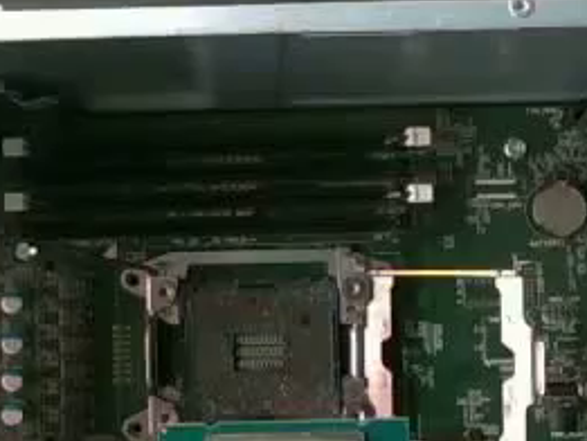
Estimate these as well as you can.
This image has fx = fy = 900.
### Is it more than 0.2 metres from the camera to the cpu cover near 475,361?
Yes

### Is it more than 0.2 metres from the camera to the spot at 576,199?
Yes

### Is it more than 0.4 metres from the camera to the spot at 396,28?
No

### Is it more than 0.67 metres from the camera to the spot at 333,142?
No

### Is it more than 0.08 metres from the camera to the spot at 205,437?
Yes

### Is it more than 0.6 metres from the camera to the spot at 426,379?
No

